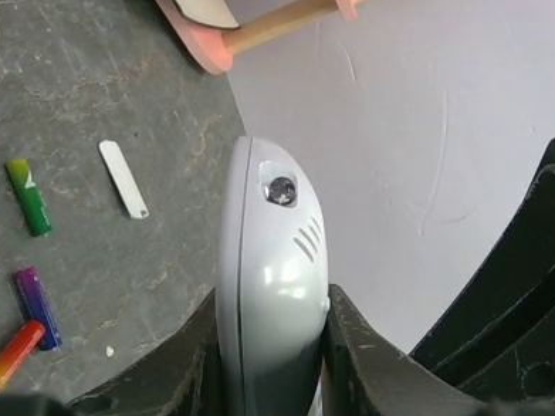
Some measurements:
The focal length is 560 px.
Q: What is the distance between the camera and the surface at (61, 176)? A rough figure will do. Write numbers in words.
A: thirty-five centimetres
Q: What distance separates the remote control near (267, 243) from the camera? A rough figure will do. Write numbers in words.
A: ten centimetres
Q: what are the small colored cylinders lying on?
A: a mottled dark grey surface
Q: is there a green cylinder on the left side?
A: yes, there is
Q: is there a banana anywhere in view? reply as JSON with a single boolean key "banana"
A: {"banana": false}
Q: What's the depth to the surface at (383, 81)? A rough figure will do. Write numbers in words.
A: seventy-seven centimetres
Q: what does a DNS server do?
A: It translates domain names into IP addresses.
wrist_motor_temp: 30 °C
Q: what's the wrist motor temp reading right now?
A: The wrist motor temperature reads 30 °C.
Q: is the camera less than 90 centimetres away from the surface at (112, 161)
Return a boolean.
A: true
